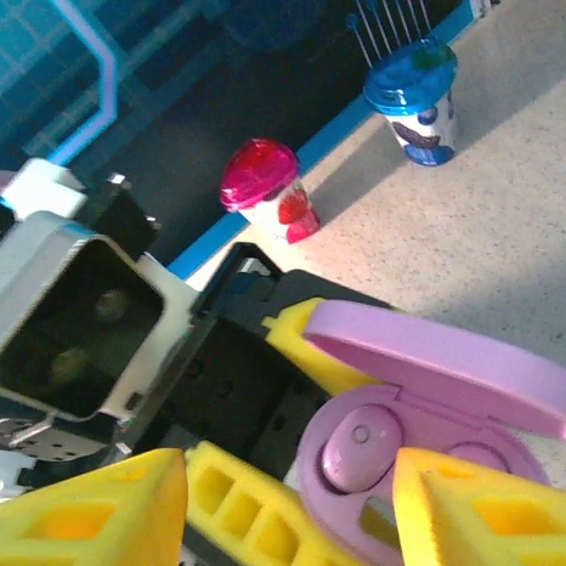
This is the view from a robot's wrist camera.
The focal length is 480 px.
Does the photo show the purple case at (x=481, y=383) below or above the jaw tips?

In the photo, the purple case at (x=481, y=383) is above the jaw tips.

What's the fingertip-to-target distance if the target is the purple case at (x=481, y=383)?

It measures 4.0 centimeters.

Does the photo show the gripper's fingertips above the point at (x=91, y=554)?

Yes.

